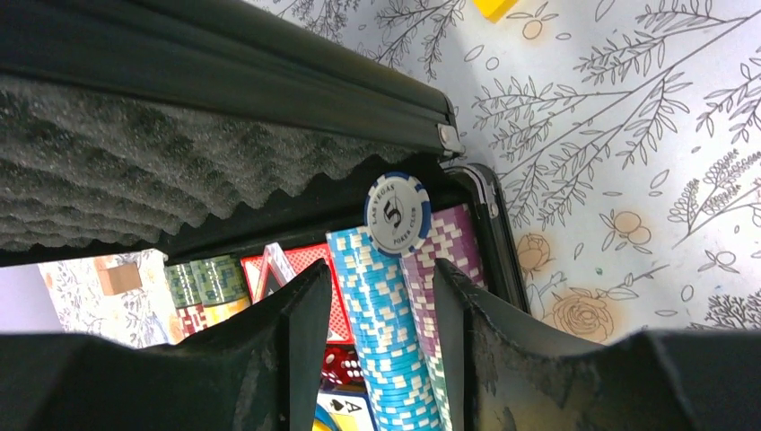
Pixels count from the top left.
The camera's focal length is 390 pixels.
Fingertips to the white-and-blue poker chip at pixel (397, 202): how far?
3.6 centimeters

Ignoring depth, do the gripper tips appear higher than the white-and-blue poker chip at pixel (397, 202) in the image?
no

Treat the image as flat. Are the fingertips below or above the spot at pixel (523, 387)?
above

